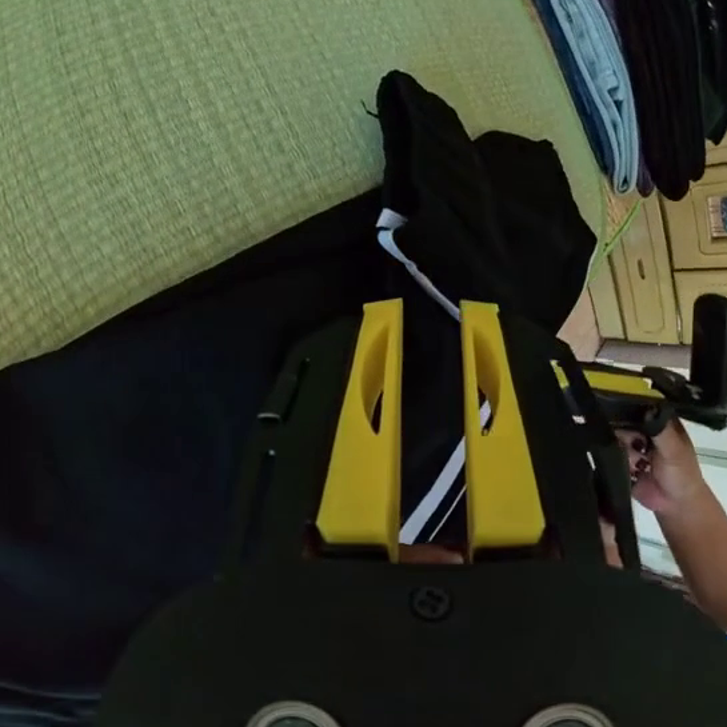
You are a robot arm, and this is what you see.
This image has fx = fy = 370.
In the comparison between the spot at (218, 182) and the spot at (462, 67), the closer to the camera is the spot at (218, 182).
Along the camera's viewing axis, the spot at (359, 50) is 0.27m out.
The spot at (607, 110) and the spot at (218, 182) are 0.58m apart.
